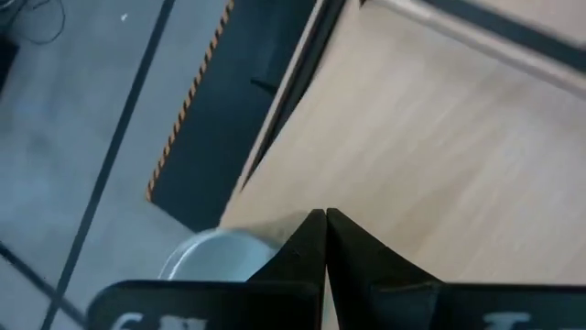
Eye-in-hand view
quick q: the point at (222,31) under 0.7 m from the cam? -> No.
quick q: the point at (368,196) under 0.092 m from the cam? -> No.
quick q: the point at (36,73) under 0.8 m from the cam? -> No.
